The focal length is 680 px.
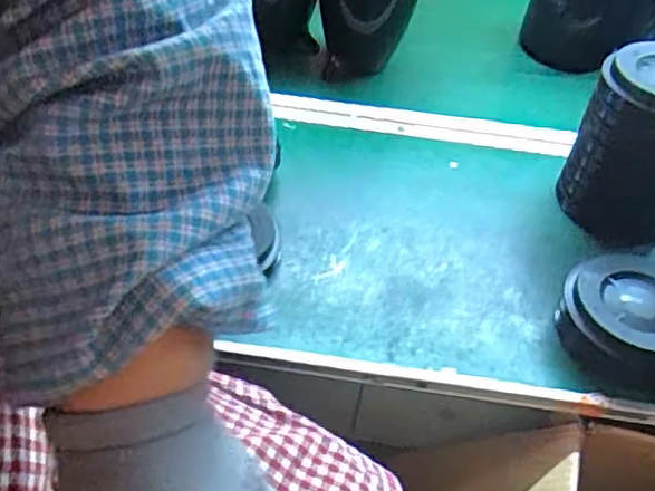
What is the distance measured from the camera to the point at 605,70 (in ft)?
2.127

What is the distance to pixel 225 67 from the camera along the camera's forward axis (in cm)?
22.6

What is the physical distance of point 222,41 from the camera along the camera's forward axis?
0.732ft

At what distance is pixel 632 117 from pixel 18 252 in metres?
0.588

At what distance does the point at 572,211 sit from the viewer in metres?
0.738

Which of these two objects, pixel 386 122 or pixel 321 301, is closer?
pixel 321 301

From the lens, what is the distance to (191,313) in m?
0.205

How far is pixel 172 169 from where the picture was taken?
23.0 centimetres

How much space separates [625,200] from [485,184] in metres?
0.144

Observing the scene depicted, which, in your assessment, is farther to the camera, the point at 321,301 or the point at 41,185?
the point at 321,301

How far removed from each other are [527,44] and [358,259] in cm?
55.4

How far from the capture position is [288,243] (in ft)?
2.170

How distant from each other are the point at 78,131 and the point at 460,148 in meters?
0.620

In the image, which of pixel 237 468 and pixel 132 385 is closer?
pixel 132 385

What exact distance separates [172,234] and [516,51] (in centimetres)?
86.0

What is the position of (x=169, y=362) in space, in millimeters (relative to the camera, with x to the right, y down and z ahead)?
(-53, 39, 224)

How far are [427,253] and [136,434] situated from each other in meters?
0.481

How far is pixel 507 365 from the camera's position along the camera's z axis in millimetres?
584

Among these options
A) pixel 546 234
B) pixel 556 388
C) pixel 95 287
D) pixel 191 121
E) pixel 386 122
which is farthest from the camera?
pixel 386 122

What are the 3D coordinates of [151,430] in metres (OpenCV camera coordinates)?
(-0.058, 0.061, 0.223)

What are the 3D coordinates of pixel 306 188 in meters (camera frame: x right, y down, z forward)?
(-0.023, -0.061, 0.716)

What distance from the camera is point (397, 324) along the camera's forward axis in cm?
60.5

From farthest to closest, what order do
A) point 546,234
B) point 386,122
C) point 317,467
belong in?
point 386,122, point 546,234, point 317,467
